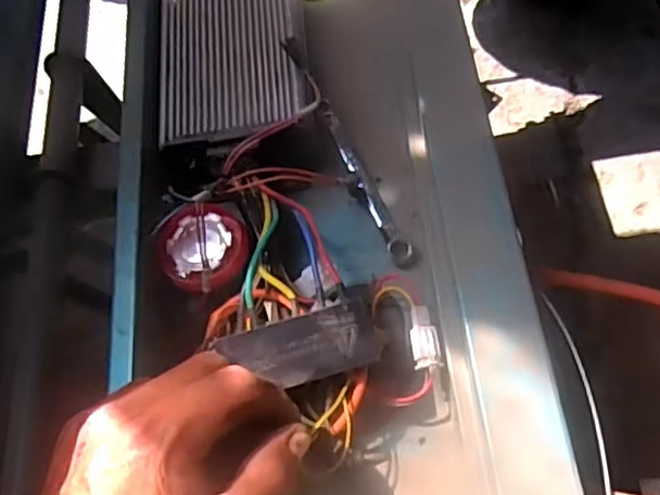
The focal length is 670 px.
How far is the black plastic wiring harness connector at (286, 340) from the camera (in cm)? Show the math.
Opposite edges: (229, 362), (374, 320)
Physical size across the view ~ 7.8 cm
Size in the image = sqrt((374 - 229)**2 + (362 - 320)**2) = 151 px
Depth = focal length * physical size / size in the image = 670 * 7.8 / 151 = 34.6 cm
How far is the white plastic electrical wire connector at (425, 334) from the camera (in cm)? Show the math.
Opposite edges: (418, 305), (429, 368)
Physical size across the view ~ 3.5 cm
Size in the image = sqrt((429 - 418)**2 + (368 - 305)**2) = 64 px
Depth = focal length * physical size / size in the image = 670 * 3.5 / 64 = 36.6 cm
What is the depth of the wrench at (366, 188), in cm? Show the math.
Opposite edges: (320, 112), (410, 265)
Physical size across the view ~ 11.8 cm
Size in the image = sqrt((410 - 320)**2 + (265 - 112)**2) = 178 px
Depth = focal length * physical size / size in the image = 670 * 11.8 / 178 = 44.4 cm
